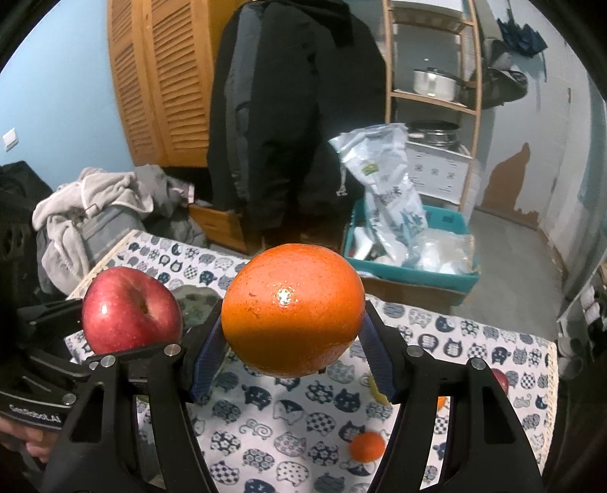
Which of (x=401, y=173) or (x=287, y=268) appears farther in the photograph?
(x=401, y=173)

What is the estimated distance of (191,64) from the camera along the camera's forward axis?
0.561 meters

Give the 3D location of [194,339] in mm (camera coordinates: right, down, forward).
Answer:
(-39, 37, 80)

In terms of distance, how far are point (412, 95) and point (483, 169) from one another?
560mm

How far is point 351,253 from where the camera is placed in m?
0.595

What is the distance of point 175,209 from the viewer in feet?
3.249

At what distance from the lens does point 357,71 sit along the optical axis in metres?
0.536

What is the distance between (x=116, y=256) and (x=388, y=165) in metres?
0.812

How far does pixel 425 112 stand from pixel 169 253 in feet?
3.440

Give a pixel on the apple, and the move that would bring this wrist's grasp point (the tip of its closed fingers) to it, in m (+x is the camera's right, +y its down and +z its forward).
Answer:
(131,309), offset (-0.088, -0.002, -0.029)

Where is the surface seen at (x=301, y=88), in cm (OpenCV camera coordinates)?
(1.9, -38.3, 47.8)

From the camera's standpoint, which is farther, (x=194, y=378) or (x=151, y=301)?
(x=151, y=301)

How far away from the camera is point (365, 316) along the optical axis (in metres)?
0.097

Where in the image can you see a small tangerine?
[367, 446]

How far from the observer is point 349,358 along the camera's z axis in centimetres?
33.4

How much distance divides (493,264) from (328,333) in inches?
51.45

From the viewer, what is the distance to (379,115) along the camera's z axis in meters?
0.596

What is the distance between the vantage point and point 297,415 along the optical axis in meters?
0.266

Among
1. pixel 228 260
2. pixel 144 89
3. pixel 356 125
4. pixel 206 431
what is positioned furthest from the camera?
pixel 144 89
